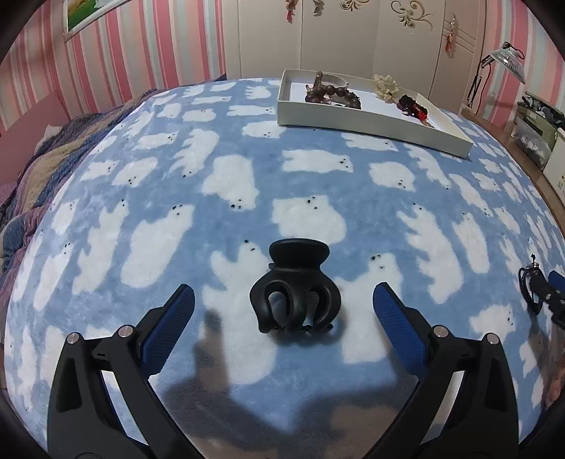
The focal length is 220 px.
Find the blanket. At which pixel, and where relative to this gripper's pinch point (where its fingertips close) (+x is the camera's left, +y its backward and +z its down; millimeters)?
[211, 184], offset (67, -66, -74)

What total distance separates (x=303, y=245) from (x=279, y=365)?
0.231 ft

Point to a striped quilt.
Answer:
[42, 159]

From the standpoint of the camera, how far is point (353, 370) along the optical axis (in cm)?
10.2

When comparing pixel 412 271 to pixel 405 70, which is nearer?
pixel 412 271

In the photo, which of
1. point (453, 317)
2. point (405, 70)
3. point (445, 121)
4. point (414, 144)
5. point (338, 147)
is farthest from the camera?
point (405, 70)

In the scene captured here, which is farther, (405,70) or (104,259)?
(405,70)

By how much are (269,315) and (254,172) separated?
0.15m

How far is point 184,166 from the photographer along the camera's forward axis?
21.3 centimetres

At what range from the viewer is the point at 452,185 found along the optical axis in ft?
0.70

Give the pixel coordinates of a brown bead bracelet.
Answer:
(331,91)

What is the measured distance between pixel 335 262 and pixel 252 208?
0.08m

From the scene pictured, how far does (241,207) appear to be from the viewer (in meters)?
0.18

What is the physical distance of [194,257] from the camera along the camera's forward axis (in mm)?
147

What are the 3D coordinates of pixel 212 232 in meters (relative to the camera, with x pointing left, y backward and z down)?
(0.054, -0.161, 0.005)

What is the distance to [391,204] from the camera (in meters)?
0.19

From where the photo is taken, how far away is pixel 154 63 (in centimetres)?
122.2

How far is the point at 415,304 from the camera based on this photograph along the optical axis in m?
0.13

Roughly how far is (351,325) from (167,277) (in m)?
0.13

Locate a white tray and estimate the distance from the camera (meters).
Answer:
(371,119), 0.251 meters

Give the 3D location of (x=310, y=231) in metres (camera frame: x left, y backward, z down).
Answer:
(-0.021, -0.166, 0.004)
